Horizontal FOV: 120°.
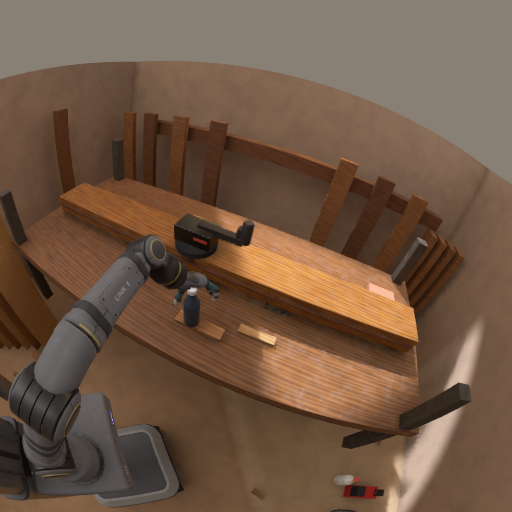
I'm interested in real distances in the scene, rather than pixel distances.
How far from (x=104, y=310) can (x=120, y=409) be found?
1.356 m

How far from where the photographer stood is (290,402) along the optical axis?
0.682m

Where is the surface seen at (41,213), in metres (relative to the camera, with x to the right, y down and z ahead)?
(-1.859, -0.368, 1.522)

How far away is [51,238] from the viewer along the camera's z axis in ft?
3.138

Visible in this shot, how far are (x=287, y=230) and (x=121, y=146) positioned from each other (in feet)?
5.409

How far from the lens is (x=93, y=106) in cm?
157.6

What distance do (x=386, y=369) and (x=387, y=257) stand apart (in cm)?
121.2

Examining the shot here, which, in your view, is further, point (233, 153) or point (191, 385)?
point (233, 153)

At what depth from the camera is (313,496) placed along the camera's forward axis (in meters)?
0.926

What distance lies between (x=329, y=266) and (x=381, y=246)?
118.8 centimetres

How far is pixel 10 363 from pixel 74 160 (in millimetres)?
1785

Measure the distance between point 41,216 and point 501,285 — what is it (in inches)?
138.69

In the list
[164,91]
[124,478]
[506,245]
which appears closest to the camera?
[124,478]

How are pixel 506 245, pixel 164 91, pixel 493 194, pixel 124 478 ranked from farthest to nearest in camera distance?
pixel 164 91 > pixel 493 194 > pixel 506 245 > pixel 124 478

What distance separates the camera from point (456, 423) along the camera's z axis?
2.895 ft

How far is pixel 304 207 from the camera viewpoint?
2.165 meters

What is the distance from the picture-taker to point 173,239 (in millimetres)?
988

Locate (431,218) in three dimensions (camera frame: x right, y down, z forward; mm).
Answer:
(1375, -294, 1559)

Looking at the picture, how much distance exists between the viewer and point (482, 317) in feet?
3.574

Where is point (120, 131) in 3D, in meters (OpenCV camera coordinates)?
(-1.424, -1.308, 2.066)

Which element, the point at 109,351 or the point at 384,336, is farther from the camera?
the point at 109,351

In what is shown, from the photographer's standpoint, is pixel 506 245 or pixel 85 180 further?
pixel 85 180

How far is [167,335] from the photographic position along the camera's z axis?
0.776m
